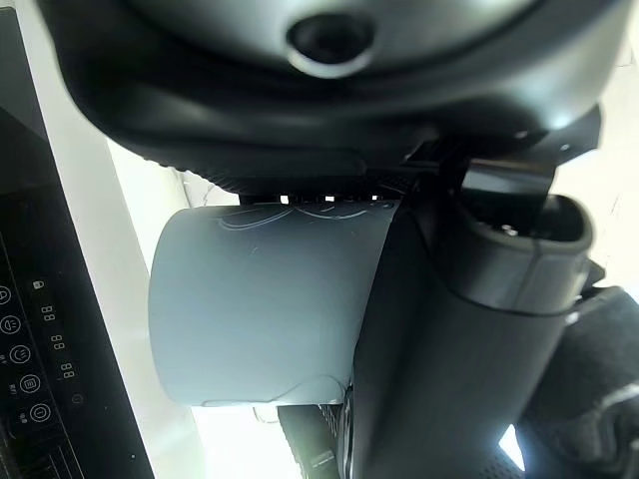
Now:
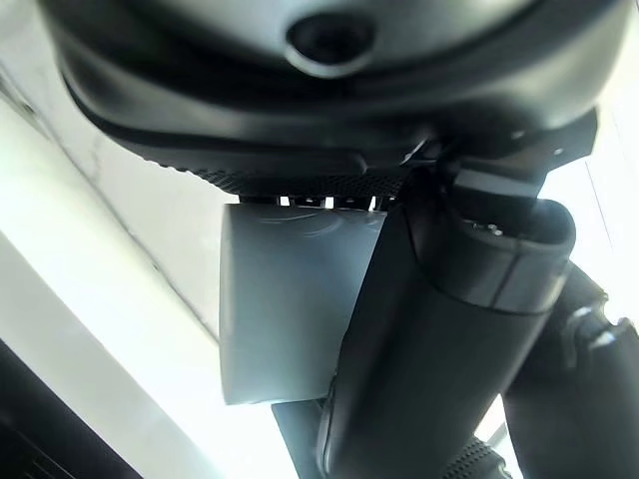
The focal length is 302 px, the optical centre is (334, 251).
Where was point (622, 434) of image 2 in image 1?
out of view
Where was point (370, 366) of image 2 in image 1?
on the gripper
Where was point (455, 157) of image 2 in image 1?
on the gripper
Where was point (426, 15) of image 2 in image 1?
on the gripper
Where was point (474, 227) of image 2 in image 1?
on the gripper
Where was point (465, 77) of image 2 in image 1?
on the gripper
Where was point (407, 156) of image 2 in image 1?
on the gripper
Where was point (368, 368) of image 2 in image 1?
on the gripper
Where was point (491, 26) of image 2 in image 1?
on the gripper
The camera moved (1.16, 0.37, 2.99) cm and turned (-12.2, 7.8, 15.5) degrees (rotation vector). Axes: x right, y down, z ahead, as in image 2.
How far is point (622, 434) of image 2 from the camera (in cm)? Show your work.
Match in image 1: out of view, so can't triangulate
Estimated depth ≈ 7.3 cm
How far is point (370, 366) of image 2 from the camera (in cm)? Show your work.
Match in image 1: it moves with the camera, so can't triangulate
Estimated depth ≈ 6.8 cm
